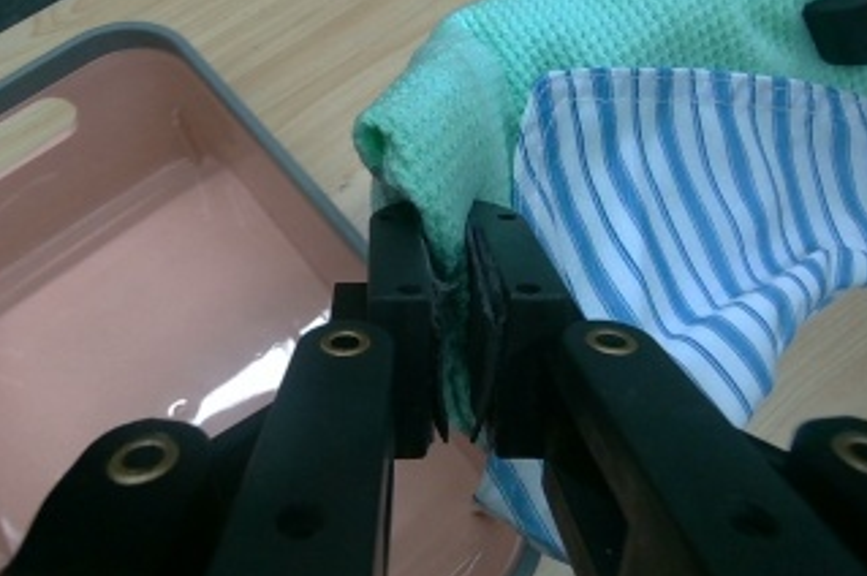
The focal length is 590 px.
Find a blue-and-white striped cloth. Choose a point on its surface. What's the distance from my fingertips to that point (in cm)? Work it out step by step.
Where the fingertips would meet: pixel (452, 271), depth ≈ 11.2 cm
Blue-and-white striped cloth: pixel (710, 199), depth ≈ 12.5 cm
Forward = object depth − fingertip depth = 12.5 − 11.2 = 1.3 cm
Right of the fingertips ≈ 5.6 cm
Down from the fingertips ≈ -1.5 cm
Straight-line distance = √(forward² + right² + down²) = √(1.3² + 5.6² + (-1.5)²) = 5.9 cm
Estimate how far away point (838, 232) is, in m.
0.137
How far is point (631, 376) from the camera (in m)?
0.066
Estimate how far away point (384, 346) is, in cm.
7.5
